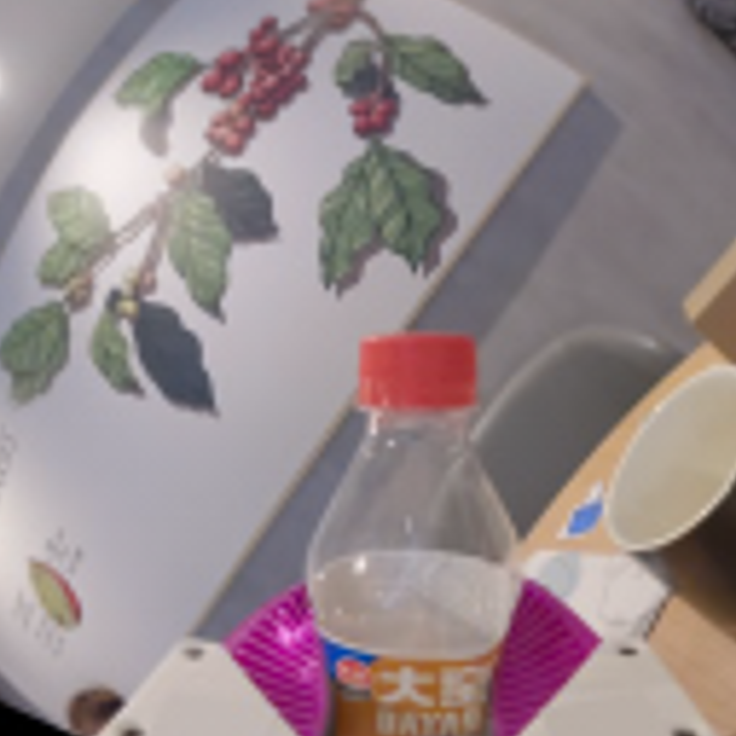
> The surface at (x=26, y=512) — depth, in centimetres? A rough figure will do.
130 centimetres.
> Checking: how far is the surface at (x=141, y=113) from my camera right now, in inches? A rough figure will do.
49 inches.
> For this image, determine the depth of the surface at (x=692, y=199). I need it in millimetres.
1119 millimetres.
